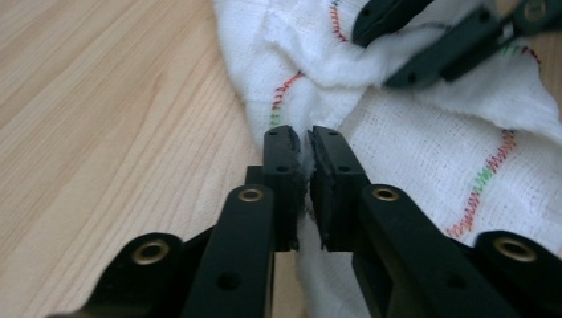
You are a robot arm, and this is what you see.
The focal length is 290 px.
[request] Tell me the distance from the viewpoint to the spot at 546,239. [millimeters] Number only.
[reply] 93
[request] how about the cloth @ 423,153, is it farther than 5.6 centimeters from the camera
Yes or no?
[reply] Yes
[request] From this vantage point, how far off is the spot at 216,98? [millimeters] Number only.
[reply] 142
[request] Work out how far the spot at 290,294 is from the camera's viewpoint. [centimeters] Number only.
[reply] 9.9
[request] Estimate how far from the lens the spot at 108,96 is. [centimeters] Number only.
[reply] 14.8
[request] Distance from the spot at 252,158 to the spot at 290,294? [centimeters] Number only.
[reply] 5.7
